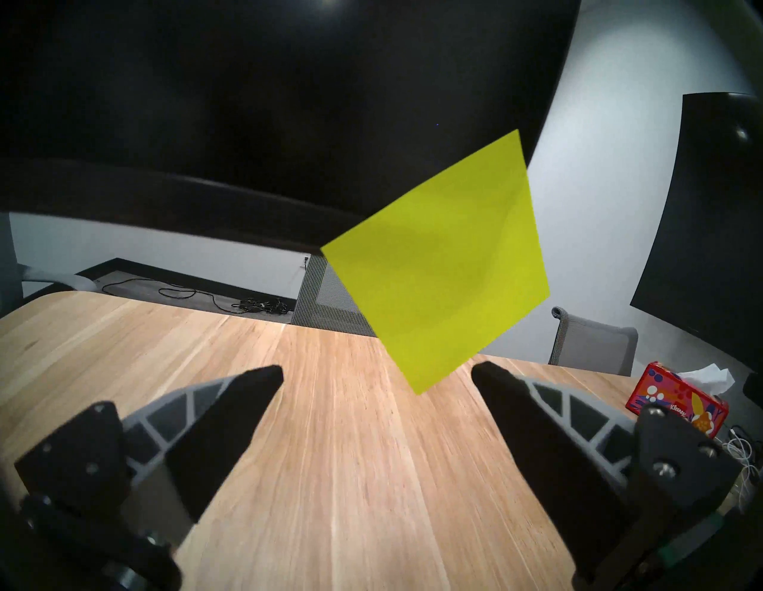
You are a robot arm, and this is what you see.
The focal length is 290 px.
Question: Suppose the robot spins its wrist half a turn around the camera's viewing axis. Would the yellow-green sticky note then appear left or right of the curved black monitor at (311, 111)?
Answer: Left.

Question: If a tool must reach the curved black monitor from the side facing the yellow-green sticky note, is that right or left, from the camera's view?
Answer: Right.

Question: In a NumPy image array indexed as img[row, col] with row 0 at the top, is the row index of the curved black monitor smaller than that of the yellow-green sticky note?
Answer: Yes.

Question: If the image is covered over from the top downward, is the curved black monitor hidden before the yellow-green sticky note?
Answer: Yes.

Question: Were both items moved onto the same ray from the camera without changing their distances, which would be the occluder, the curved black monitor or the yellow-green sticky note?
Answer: The curved black monitor.

